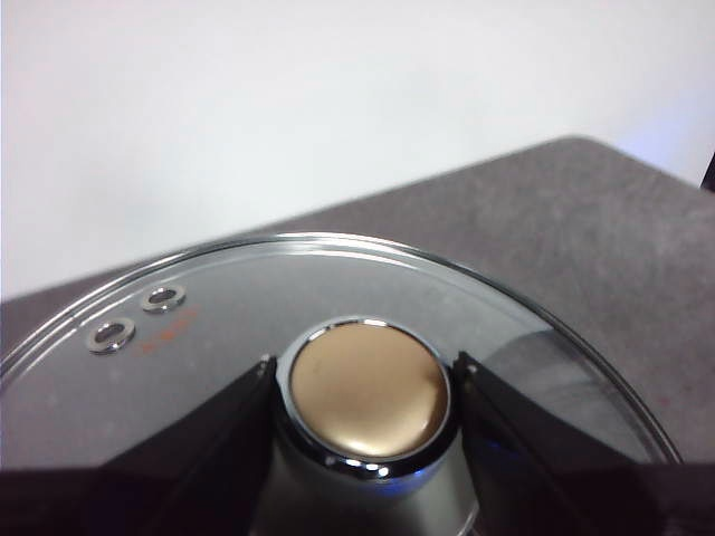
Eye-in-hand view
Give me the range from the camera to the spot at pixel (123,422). 15.0 centimetres
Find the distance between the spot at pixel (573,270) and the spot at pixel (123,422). 66.5 centimetres
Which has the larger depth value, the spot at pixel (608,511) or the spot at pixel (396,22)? the spot at pixel (396,22)
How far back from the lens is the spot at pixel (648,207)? 83.7 centimetres
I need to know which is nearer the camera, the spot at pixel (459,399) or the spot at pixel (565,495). the spot at pixel (565,495)
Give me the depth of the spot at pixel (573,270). 70.7 centimetres
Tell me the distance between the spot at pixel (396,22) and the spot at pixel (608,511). 75.7 centimetres
